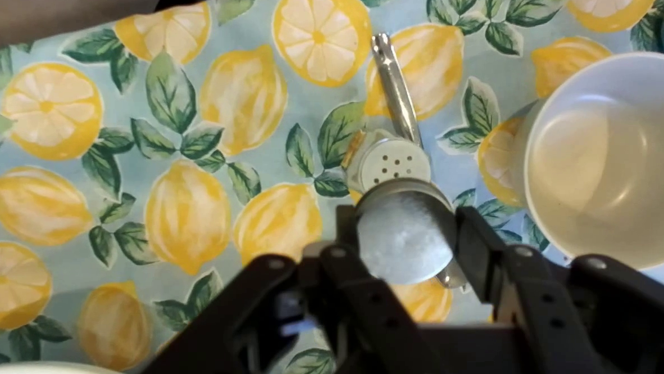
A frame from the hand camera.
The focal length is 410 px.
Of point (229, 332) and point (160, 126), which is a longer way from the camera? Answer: point (160, 126)
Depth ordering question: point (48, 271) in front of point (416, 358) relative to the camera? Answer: no
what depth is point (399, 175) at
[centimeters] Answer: 22.8 cm
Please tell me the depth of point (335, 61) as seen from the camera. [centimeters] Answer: 32.0 cm
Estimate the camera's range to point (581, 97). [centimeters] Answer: 31.1 cm
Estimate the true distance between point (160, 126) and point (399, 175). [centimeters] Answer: 19.9 cm
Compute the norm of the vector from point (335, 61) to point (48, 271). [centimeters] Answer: 28.7 cm
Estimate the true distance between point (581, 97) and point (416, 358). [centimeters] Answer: 30.8 cm
